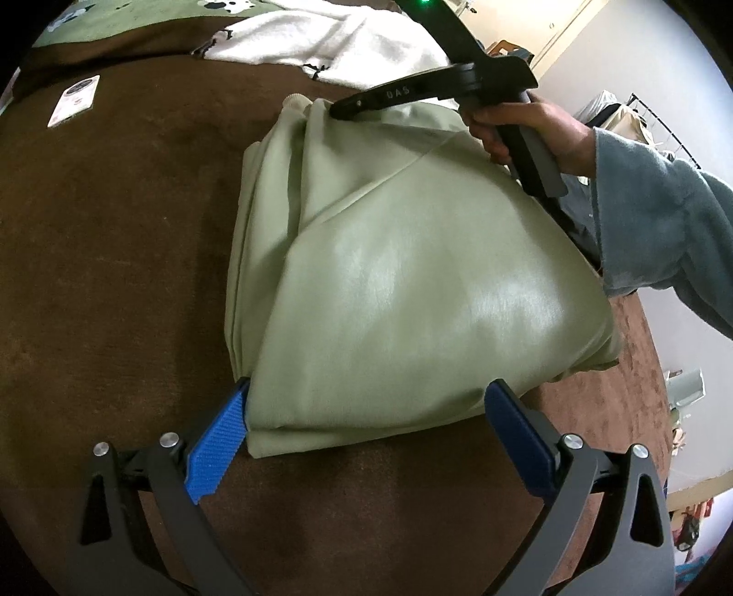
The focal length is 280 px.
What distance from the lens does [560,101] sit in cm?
134.8

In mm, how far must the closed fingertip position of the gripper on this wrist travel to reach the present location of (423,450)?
63

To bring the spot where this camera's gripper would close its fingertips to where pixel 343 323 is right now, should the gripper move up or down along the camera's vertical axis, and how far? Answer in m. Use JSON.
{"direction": "up", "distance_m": 0.027}

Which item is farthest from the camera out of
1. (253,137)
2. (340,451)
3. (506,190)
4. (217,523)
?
(253,137)

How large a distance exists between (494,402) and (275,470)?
0.342ft

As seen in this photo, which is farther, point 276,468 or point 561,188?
point 561,188

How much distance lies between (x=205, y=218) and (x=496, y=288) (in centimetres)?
18.3

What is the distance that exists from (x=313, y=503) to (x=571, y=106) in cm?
246.4

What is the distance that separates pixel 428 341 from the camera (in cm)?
11.5

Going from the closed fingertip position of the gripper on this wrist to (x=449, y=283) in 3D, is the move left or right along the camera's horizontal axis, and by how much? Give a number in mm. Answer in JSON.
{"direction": "right", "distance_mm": 37}

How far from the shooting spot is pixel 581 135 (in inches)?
5.78

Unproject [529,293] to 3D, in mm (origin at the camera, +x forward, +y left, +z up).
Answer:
(135, -86, 5)

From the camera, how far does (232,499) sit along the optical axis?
0.315 feet

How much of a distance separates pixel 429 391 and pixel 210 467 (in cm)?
8.9

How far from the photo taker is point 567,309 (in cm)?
14.1

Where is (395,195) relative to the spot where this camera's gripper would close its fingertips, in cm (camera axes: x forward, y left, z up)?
(1.2, -1.4, 9.2)

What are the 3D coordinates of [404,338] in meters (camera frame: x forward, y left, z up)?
(0.113, -0.014, -0.014)

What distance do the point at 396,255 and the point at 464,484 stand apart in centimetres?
14.6

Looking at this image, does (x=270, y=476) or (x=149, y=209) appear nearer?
(x=270, y=476)

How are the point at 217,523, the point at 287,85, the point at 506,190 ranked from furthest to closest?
1. the point at 287,85
2. the point at 506,190
3. the point at 217,523

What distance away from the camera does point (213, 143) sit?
195 mm

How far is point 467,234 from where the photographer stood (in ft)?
0.468

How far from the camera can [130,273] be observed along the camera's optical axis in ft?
0.404

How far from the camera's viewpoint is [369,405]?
0.107 m

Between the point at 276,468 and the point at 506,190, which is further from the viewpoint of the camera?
the point at 506,190

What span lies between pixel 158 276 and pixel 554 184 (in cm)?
30.3

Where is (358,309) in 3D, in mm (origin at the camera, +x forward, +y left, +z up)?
(112, 4, -2)
